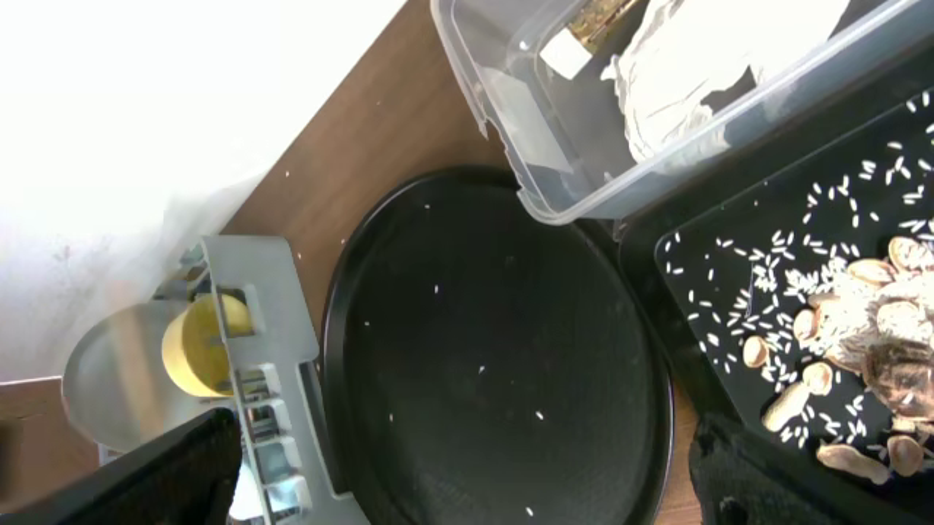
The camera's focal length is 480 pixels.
how far left-right is the napkin seen at <701, 73> relative to the hand
Give it in inches.
5.5 in right.
Before grasping the wrapper seen at <599, 22>, does the gripper need to go left? Answer yes or no.
No.
Along the approach vector, what's the offset from the TCP to the wrapper seen at <599, 22> (inches)?
Approximately 10.9 in.
How far must you still advance to be level with the napkin seen at <701, 73> (inches)?
Approximately 8.9 in.
